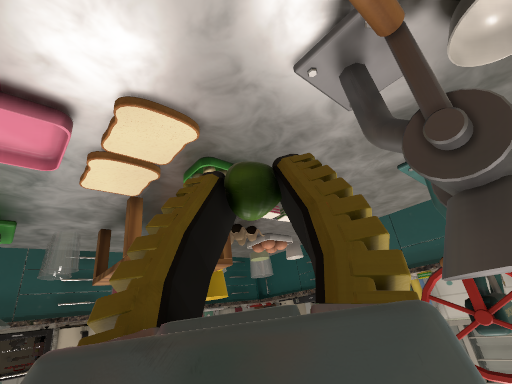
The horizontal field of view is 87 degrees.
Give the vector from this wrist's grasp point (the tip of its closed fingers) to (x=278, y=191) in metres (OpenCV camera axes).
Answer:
(0.012, 0.000, -0.011)

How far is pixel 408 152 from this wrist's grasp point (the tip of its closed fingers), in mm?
129

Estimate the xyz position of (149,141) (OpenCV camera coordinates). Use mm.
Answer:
(-148, -70, 375)

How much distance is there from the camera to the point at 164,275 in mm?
84

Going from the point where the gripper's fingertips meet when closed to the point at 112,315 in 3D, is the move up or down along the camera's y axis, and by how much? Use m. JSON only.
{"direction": "down", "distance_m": 0.034}

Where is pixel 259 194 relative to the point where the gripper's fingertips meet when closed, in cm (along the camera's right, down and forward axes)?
(0.3, 0.1, -1.6)

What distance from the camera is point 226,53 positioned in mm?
282

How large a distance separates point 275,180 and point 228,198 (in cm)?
2.5

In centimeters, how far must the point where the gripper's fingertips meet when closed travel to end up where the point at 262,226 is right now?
71.1

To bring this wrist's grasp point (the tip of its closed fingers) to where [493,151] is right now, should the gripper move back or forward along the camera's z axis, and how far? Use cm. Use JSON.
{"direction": "forward", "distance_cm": 2.0}

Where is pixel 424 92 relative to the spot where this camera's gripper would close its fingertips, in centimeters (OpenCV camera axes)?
(11.5, -6.7, 4.2)

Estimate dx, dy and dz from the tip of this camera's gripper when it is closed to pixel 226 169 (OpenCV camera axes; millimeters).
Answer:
(-49, -38, 318)

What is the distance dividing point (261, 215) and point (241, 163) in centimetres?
2.7

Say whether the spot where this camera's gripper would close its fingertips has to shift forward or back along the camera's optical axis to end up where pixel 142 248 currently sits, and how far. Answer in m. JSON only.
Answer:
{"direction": "back", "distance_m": 0.045}

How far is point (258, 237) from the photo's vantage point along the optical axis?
3.049 feet

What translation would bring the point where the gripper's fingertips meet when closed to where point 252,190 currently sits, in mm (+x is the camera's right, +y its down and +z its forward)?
(-1, -1, -17)

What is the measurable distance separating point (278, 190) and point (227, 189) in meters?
0.025

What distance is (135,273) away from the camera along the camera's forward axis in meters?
0.085

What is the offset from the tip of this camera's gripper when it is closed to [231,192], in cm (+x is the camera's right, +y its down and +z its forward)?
(-1.1, 0.0, -1.3)

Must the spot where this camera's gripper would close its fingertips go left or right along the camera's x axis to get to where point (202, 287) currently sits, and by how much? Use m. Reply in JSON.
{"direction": "left", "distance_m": 0.019}
